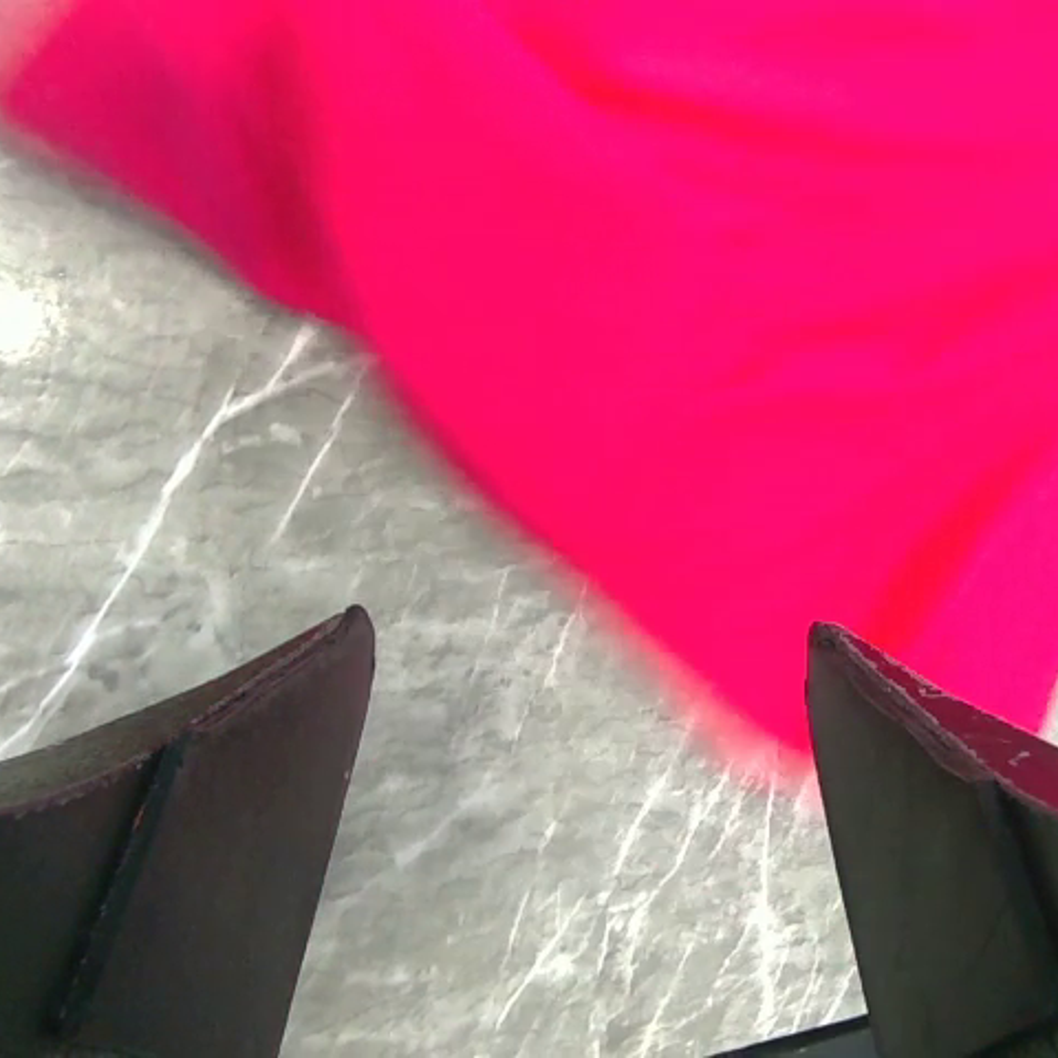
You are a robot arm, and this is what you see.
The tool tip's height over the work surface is 13 centimetres.
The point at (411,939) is 0 centimetres above the work surface.
